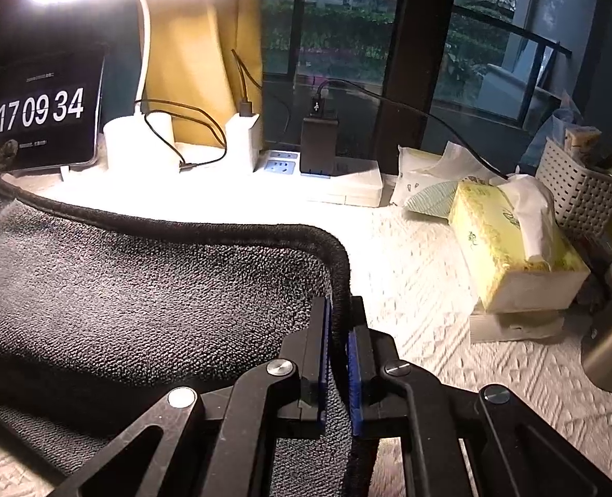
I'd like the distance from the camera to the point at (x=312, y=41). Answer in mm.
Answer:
481 millimetres or so.
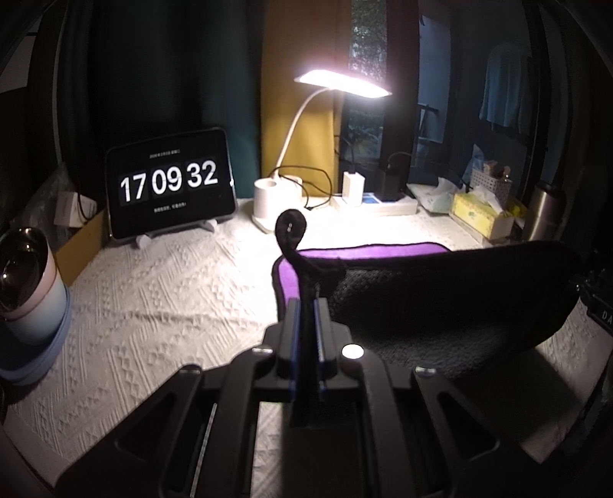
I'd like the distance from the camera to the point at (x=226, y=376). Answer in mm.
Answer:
63 millimetres or so.
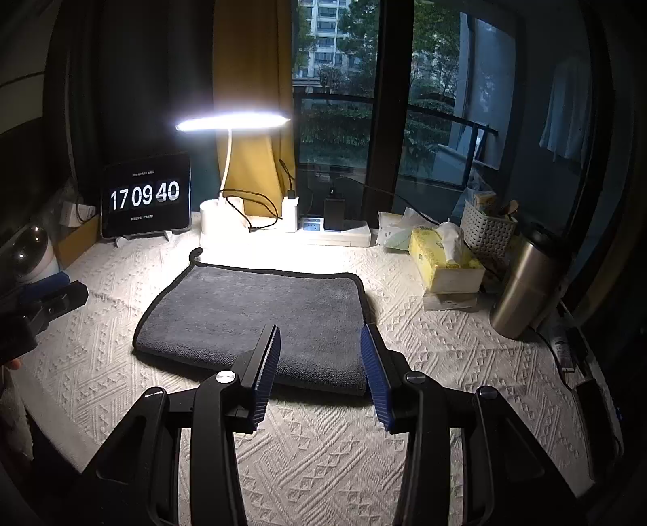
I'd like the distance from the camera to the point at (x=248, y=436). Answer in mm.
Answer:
194 millimetres or so.
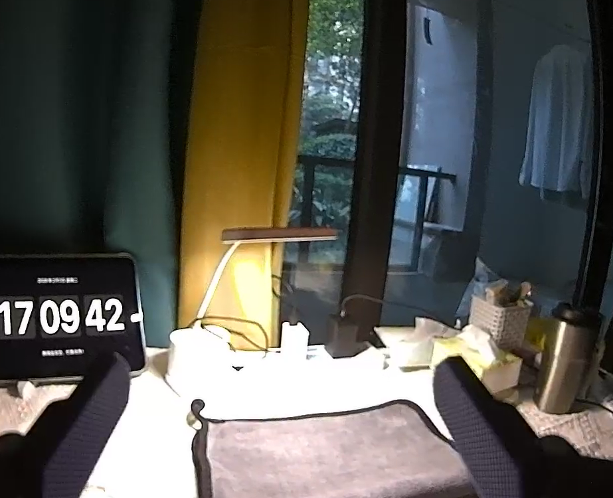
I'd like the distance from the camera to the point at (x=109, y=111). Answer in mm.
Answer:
513 millimetres or so.
